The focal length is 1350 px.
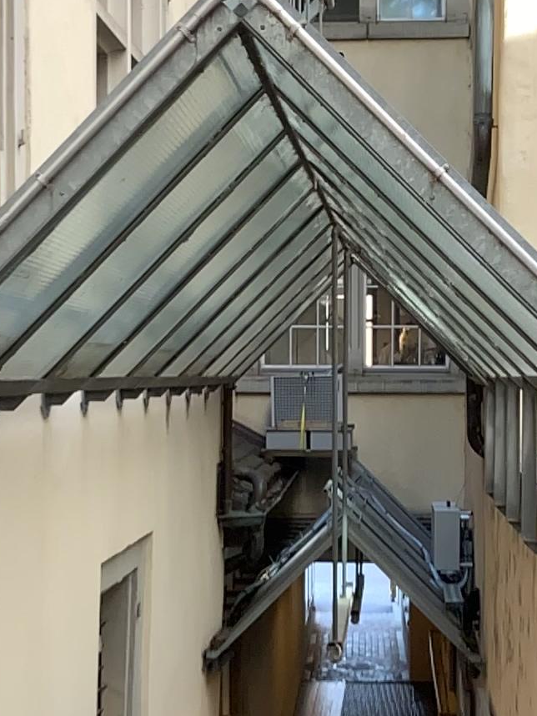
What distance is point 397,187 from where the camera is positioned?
296cm

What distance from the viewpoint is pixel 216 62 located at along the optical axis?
10.1 ft

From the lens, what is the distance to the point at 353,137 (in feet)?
9.69

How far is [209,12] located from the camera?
112 inches

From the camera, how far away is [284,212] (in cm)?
443
